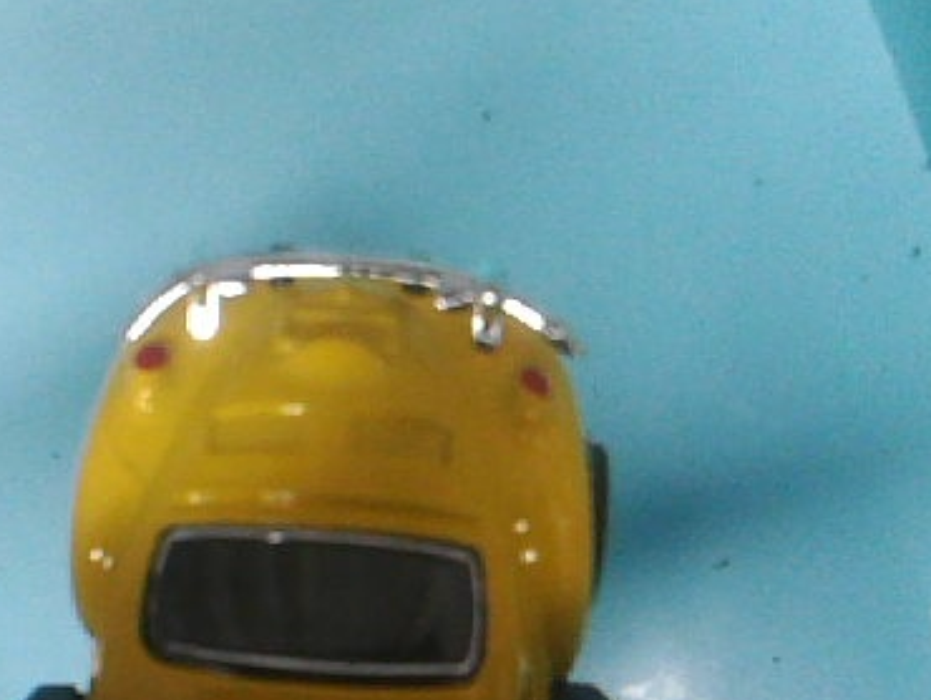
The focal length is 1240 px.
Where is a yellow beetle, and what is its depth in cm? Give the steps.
Position in the image: (340, 525)
Endpoints: (89, 697), (547, 697)
Size in pixels = 547 - 89 = 458 px
Actual size ≈ 3.9 cm
Distance = focal length * actual size / size in pixels = 1240 * 3.9 / 458 = 10.6 cm
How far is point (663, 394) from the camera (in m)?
0.216
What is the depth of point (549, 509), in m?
0.115
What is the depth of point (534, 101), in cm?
21.8
